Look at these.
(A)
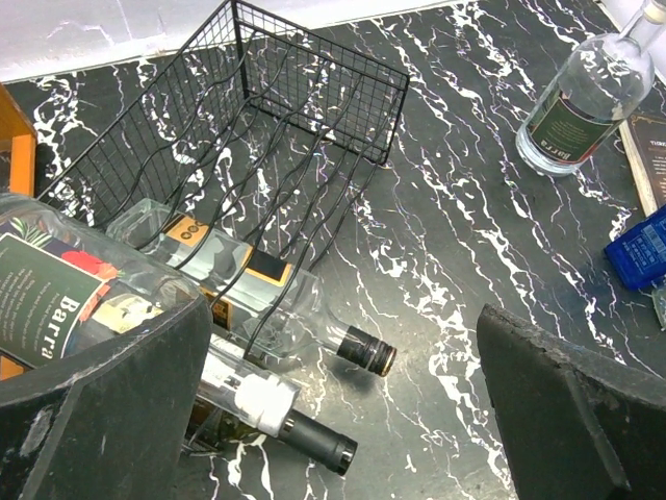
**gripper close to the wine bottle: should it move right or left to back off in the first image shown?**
right

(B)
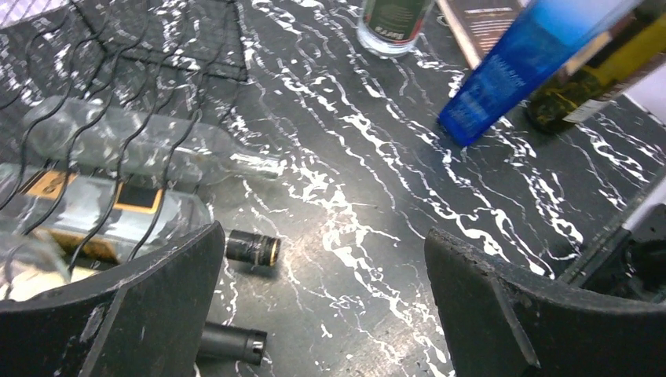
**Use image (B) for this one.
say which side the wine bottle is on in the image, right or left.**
right

